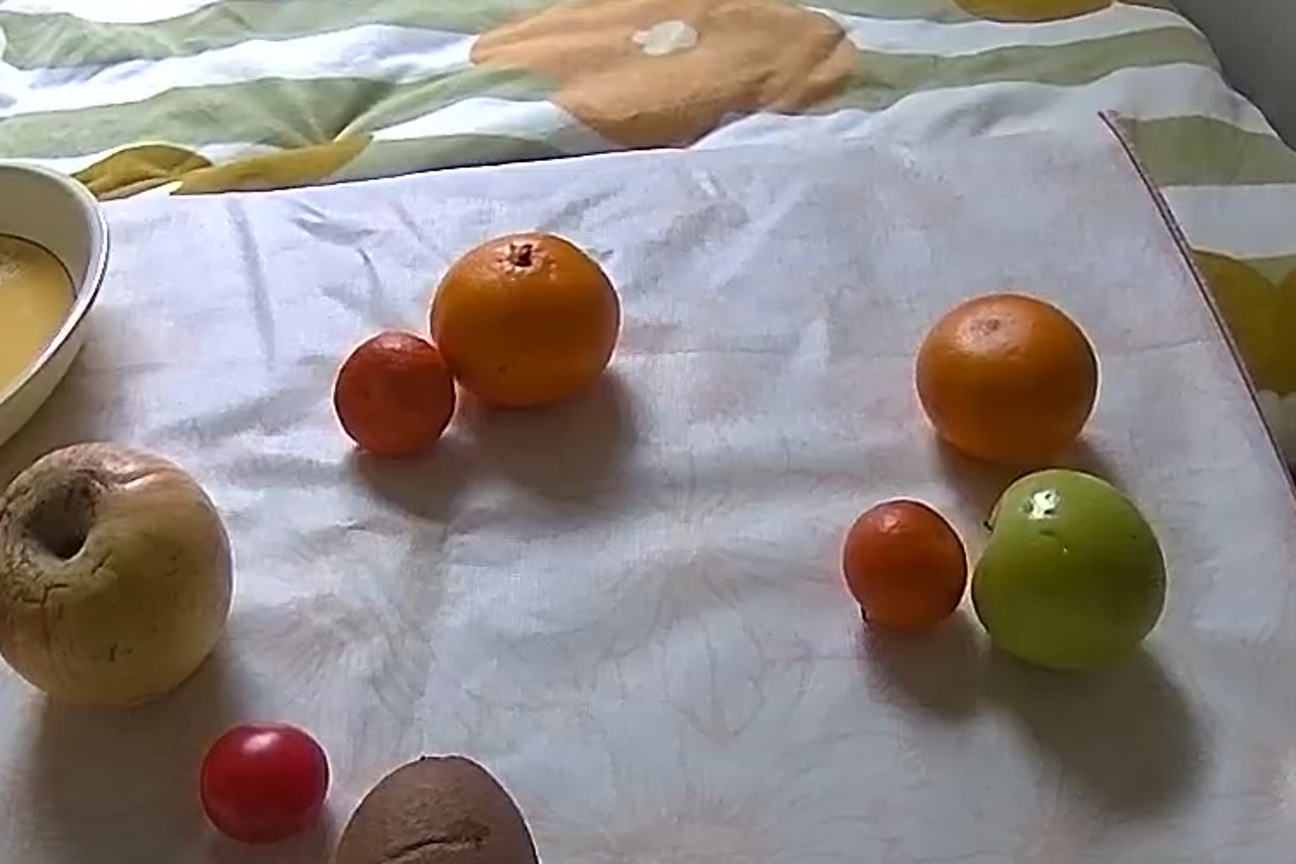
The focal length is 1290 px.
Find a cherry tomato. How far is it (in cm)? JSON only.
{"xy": [261, 781], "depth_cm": 31.5}
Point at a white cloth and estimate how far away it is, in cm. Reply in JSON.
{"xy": [759, 759], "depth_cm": 34.3}
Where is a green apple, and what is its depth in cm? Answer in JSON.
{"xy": [1070, 569], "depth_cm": 32.8}
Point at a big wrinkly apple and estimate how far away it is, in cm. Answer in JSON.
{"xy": [102, 574], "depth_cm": 31.3}
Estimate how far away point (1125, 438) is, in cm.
40.9
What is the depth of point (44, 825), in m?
0.331
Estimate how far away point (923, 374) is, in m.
0.402
